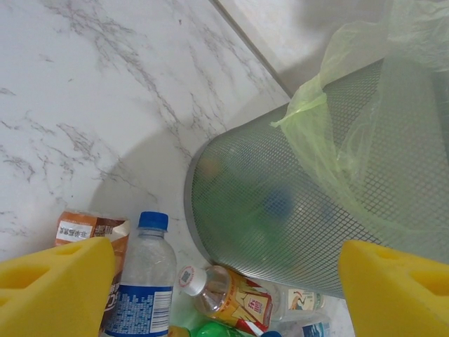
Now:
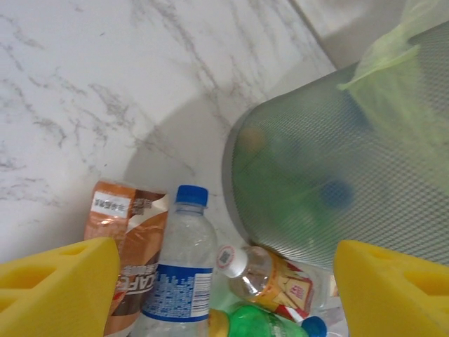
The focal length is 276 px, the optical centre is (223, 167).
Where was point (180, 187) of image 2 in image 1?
[142, 213]
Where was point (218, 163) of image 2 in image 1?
[180, 190]
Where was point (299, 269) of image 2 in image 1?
[257, 285]
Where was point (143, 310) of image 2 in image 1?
[106, 330]
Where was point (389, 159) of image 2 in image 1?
[310, 183]
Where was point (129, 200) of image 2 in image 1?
[91, 227]
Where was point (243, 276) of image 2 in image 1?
[203, 294]
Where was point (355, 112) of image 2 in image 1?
[285, 145]
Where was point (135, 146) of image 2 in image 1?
[101, 178]
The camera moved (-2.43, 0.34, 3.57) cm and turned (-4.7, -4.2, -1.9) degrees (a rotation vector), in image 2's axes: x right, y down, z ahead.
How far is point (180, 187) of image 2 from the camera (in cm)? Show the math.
Same point in image 1: (142, 213)
Lens distortion: small
Corrected for the turn = (142, 213) rotated by (4.7, 4.2, 1.9) degrees = (163, 187)
Parallax in x = 163 − 180 = -17 px
Pixels from centre = 163 − 223 = -60 px
Depth = (focal length × move right − pixels from centre × move ahead) / parallax = (276 × (-2.43) − (-60) × 3.57) / (-17) = (-670.68 − (-214.2)) / (-17) = -456.48 / (-17) = 26.9 cm
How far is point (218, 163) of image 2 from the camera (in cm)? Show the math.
Same point in image 1: (180, 190)
Lens distortion: small
Corrected for the turn = (180, 190) rotated by (4.7, 4.2, 1.9) degrees = (200, 166)
Parallax in x = 200 − 218 = -18 px
Pixels from centre = 200 − 223 = -23 px
Depth = (focal length × move right − pixels from centre × move ahead) / parallax = (276 × (-2.43) − (-23) × 3.57) / (-18) = (-670.68 − (-82.11)) / (-18) = -588.57 / (-18) = 32.7 cm
